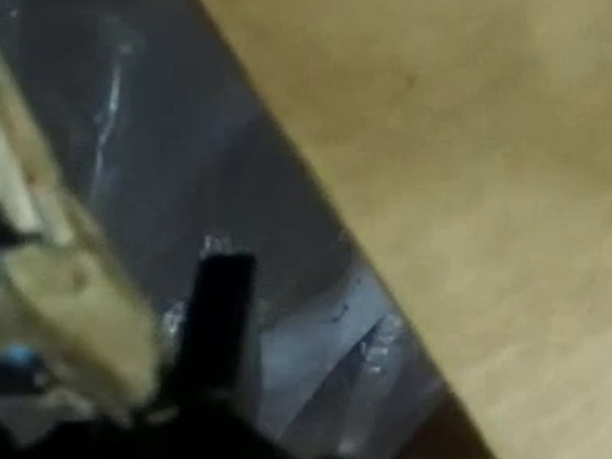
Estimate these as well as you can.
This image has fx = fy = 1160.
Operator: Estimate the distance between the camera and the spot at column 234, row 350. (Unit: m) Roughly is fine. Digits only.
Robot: 0.13
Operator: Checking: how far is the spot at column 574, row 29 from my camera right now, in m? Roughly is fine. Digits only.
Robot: 0.13
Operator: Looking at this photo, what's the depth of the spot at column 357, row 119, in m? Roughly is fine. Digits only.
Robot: 0.13
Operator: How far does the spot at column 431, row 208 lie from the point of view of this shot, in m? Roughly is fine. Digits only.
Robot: 0.14
